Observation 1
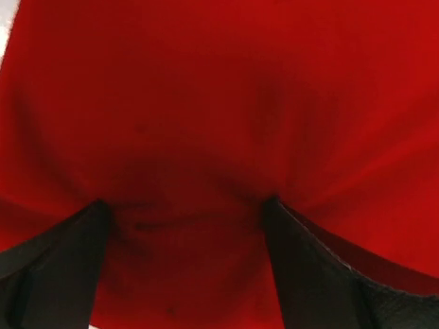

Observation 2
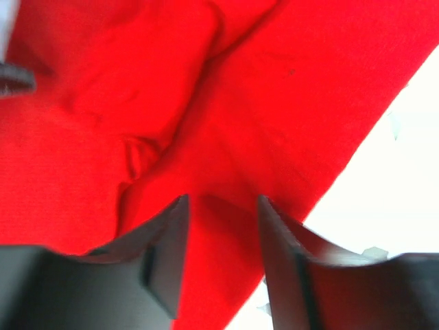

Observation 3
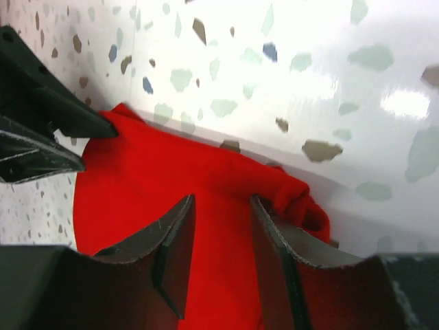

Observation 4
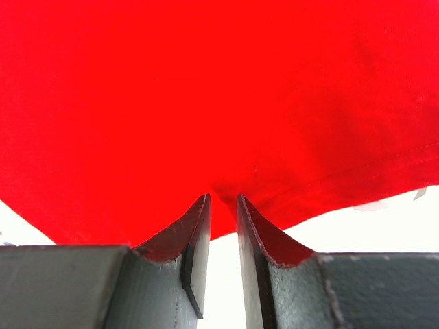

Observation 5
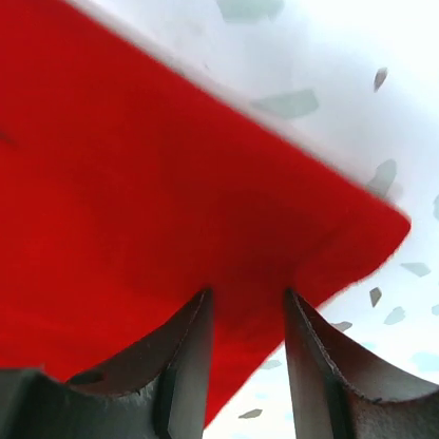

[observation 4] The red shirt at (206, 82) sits six centimetres from the gripper's fingertips.
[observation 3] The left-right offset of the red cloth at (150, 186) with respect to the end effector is six centimetres left.
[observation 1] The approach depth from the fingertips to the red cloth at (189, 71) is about two centimetres.
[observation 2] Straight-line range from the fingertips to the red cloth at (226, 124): four centimetres.
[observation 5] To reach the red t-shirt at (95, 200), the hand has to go left.
